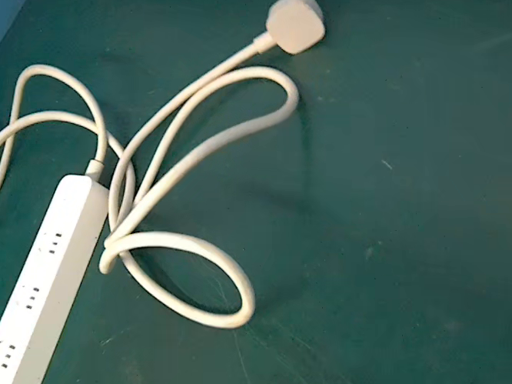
1. hey, quick one: which side does the long white power strip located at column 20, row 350 need to scoot toward to be centred horizontally in the picture?
right
2. Is the plug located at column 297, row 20 too wide for a 1 inch grip? Write 1 for yes and 0 for no.
1
3. in the image, relative to the long white power strip, is the plug left or right?
right
4. Which vertical direction in the frame gets the long white power strip over to the plug?
up
